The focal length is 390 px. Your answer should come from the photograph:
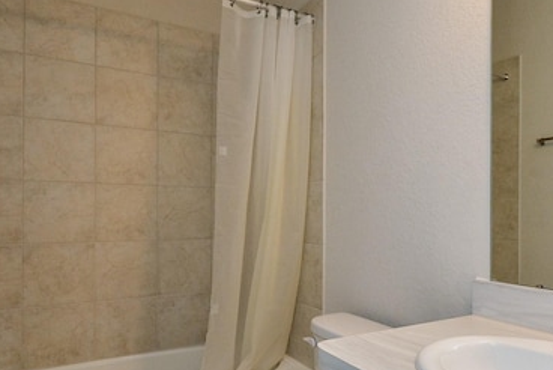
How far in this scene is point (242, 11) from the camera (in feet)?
6.14

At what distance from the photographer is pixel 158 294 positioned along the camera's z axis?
2.15 m

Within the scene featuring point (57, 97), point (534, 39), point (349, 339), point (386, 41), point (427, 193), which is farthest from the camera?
point (57, 97)

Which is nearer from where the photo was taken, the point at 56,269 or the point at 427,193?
the point at 427,193

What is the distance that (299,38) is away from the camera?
1904mm

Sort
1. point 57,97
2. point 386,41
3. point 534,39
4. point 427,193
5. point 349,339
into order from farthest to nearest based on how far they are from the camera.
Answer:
point 57,97 > point 386,41 > point 427,193 > point 534,39 > point 349,339

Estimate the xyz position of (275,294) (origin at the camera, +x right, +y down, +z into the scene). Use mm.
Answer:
(7, 510, 1786)

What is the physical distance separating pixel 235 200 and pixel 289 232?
0.29 meters

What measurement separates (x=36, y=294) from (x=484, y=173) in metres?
1.99

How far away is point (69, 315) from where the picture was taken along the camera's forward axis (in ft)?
6.49

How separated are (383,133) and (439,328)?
30.3 inches

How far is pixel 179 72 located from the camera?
227 centimetres

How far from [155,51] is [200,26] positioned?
305 millimetres

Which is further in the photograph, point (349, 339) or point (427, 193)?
point (427, 193)

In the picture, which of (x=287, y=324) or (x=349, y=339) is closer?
(x=349, y=339)

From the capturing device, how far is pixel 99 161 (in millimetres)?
2088

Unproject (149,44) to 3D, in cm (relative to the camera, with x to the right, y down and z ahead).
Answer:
(-64, -72, 222)

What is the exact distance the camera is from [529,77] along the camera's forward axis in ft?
3.26

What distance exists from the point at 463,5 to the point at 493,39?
160 mm

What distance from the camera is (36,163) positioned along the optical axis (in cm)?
198

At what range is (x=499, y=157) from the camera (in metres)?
1.02

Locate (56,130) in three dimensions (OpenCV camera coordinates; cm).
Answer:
(-102, -24, 202)

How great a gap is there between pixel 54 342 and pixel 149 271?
1.71 feet
